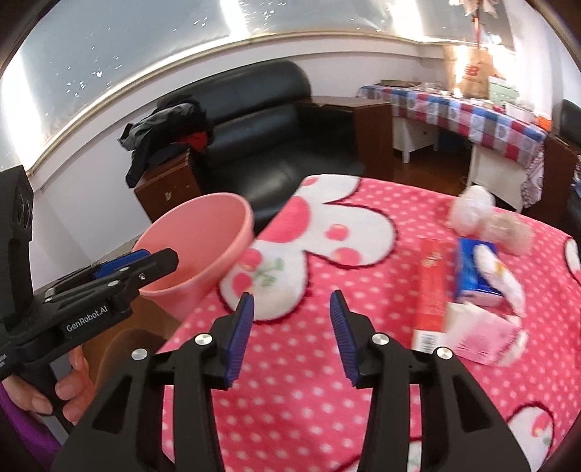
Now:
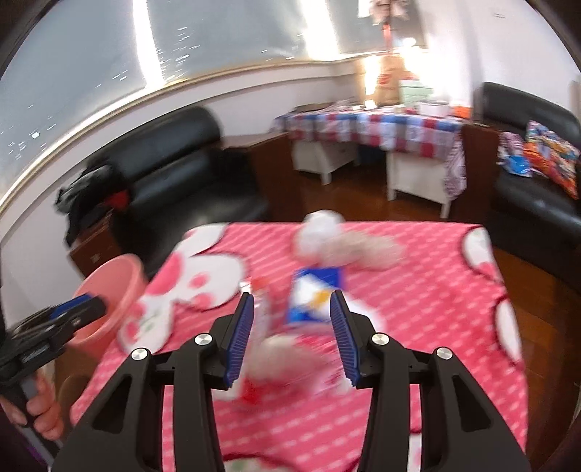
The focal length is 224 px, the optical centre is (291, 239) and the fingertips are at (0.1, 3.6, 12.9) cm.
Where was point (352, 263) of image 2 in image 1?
[501, 242]
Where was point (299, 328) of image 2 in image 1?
[476, 296]
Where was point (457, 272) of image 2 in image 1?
[562, 272]
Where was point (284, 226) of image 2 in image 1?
[425, 192]
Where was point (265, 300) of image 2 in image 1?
[441, 263]
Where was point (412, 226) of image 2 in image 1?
[532, 221]
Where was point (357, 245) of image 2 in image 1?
[513, 226]
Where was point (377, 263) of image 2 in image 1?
[516, 247]
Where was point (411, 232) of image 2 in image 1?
[533, 227]
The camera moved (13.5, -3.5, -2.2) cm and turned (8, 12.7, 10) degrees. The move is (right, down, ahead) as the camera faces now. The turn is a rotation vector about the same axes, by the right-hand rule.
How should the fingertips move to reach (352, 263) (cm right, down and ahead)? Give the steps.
Same point in image 1: (501, 242)
Lens distortion: too large to triangulate
Depth by eye ≈ 24.7 cm
Right of the camera ≈ 7.0 cm
Down from the camera ≈ 2.7 cm
Offset = (right, down, depth) − fingertips = (7.0, 2.7, 24.7) − (0.1, 3.6, 12.9) = (6.9, -0.9, 11.8) cm
Between the fingers? no
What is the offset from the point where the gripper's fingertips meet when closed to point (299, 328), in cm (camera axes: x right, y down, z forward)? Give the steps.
Same point in image 1: (476, 296)
Lens distortion: too large to triangulate
Depth by eye ≈ 21.2 cm
Right of the camera ≈ 0.8 cm
Down from the camera ≈ 8.9 cm
Offset = (right, down, depth) − fingertips = (0.8, 8.9, 21.2) − (0.1, 3.6, 12.9) = (0.7, 5.3, 8.3) cm
Between the fingers? no
